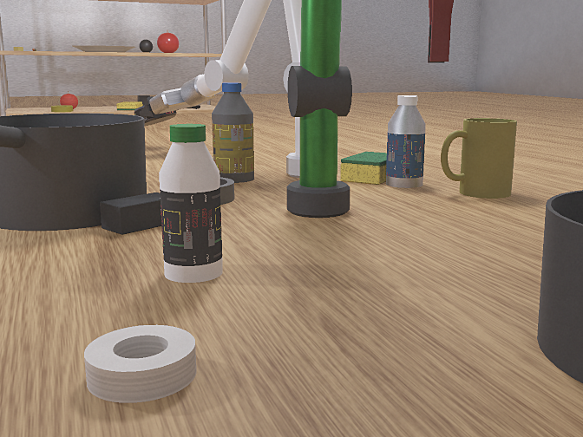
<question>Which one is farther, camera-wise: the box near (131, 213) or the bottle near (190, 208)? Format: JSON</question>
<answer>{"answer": "box"}</answer>
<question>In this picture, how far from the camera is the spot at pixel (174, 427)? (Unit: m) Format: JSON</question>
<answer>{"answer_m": 0.332}</answer>
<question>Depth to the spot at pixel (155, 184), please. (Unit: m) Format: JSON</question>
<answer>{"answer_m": 0.990}</answer>
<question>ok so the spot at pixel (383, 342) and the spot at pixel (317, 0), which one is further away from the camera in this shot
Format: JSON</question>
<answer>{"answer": "spot at pixel (317, 0)"}</answer>
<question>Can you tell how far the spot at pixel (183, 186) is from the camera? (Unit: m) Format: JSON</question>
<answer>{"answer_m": 0.528}</answer>
